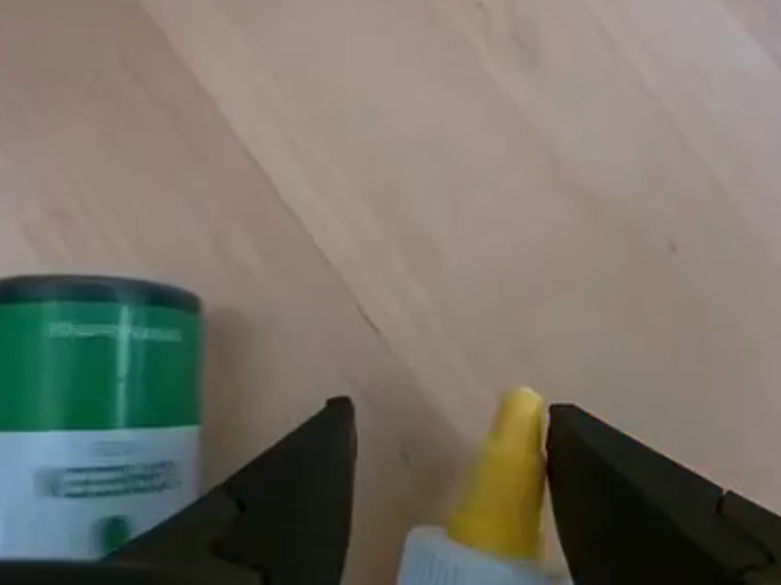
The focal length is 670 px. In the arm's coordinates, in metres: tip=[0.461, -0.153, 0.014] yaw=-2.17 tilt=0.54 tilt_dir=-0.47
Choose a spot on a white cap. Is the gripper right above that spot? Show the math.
White cap: at (482, 581)
Going straight down, the gripper lands at: (447, 432)
Gap right in the image ~ 0.004 m
Gap up in the image ~ -0.022 m
Image right, in the arm's axes = (cos(yaw), sin(yaw)) = (cos(-2.17), sin(-2.17)) = (-0.564, -0.826)
Image up, in the arm's axes = (-sin(yaw), cos(yaw)) = (0.826, -0.564)
Move = gap right * image right + gap up * image up = 0.004 * (-0.564, -0.826) + (-0.022) * (0.826, -0.564) = (-0.020, 0.009) m
Goal = tip + move = (0.461, -0.153) + (-0.020, 0.009) = (0.441, -0.144) m
Length of the move = sqrt((-0.020)**2 + 0.009**2) = 0.022 m
Lined up (within 0.02 m)? 0.022 >= 0.02, so no
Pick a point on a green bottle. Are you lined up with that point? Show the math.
Green bottle: at (85, 422)
Going straight down, the gripper lands at: (447, 432)
Gap right in the image ~ -0.053 m
Gap up in the image ~ 0.001 m
Image right, in the arm's axes = (cos(yaw), sin(yaw)) = (cos(-2.17), sin(-2.17)) = (-0.564, -0.826)
Image up, in the arm's axes = (-sin(yaw), cos(yaw)) = (0.826, -0.564)
Move = gap right * image right + gap up * image up = -0.053 * (-0.564, -0.826) + 0.001 * (0.826, -0.564) = (0.031, 0.043) m
Goal = tip + move = (0.461, -0.153) + (0.031, 0.043) = (0.492, -0.110) m
Length of the move = sqrt(0.031**2 + 0.043**2) = 0.053 m
Lined up (within 0.02 m)? 0.053 >= 0.02, so no
